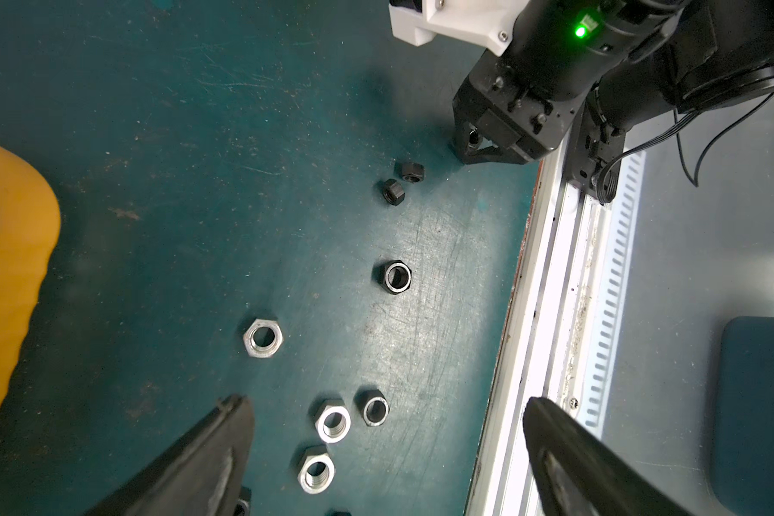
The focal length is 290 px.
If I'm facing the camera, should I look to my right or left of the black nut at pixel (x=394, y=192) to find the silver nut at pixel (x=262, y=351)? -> right
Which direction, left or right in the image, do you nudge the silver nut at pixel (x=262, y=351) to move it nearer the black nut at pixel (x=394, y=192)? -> right
